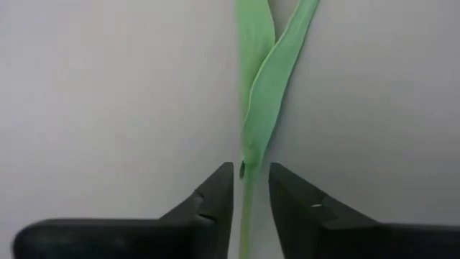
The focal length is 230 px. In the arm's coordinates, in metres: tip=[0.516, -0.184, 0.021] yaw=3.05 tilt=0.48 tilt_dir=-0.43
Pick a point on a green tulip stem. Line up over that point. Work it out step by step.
Green tulip stem: at (253, 114)
Going straight down, the gripper lands at: (259, 164)
Error right in the picture ~ -0.004 m
Error up in the picture ~ 0.025 m
Picture right, in the arm's axes = (cos(yaw), sin(yaw)) = (cos(3.05), sin(3.05)) = (-0.996, 0.091)
Picture up, in the arm's axes = (-sin(yaw), cos(yaw)) = (-0.091, -0.996)
Move = error right * picture right + error up * picture up = -0.004 * (-0.996, 0.091) + 0.025 * (-0.091, -0.996) = (0.002, -0.025) m
Goal = tip + move = (0.516, -0.184) + (0.002, -0.025) = (0.518, -0.209) m
Distance to move = sqrt(0.002**2 + (-0.025)**2) = 0.025 m
Lined up before moving (within 0.02 m)? 0.025 >= 0.02, so no
